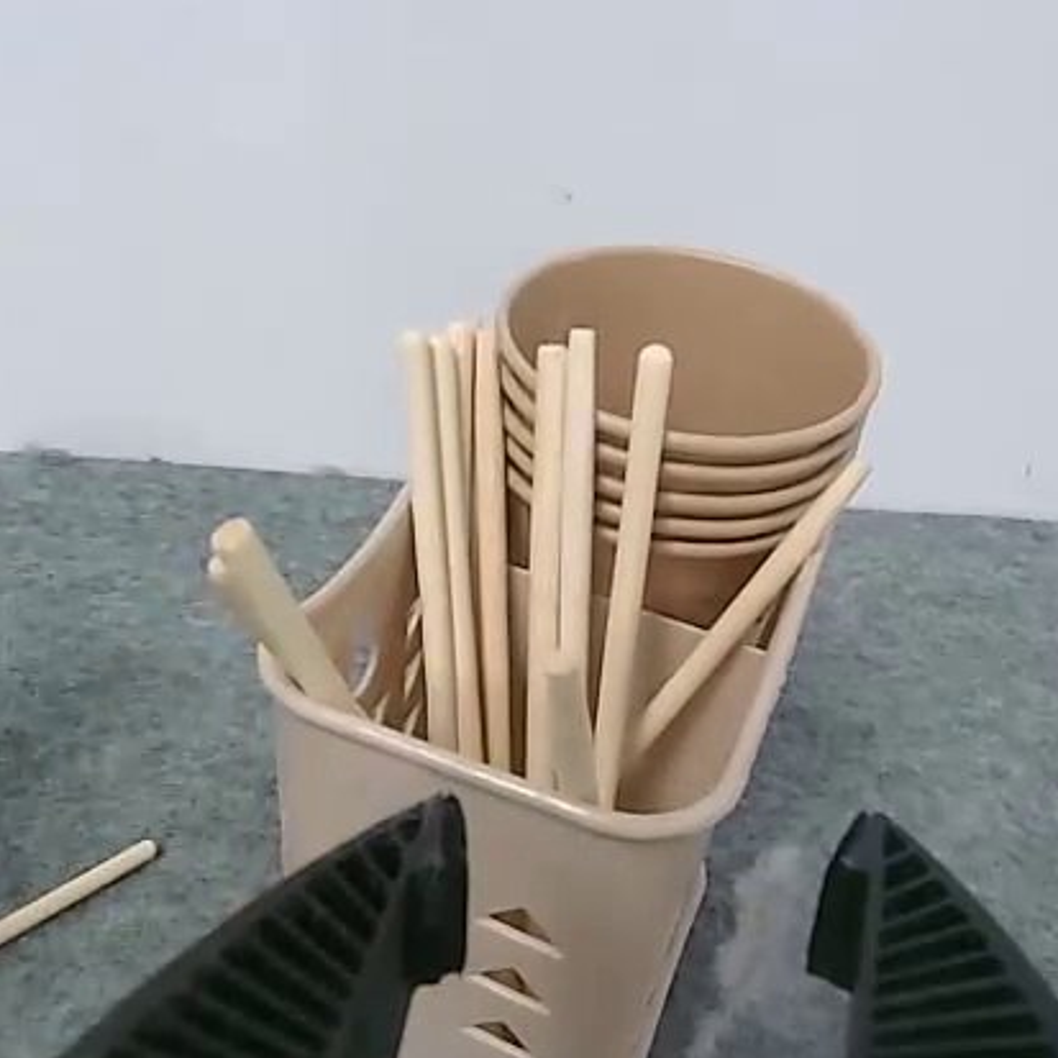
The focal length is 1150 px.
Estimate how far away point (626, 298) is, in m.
0.249
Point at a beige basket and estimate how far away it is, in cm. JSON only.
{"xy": [521, 1056], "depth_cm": 20.3}
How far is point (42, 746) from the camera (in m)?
0.360
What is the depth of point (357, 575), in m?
0.202
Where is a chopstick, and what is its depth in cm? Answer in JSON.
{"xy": [805, 536], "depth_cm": 21.0}
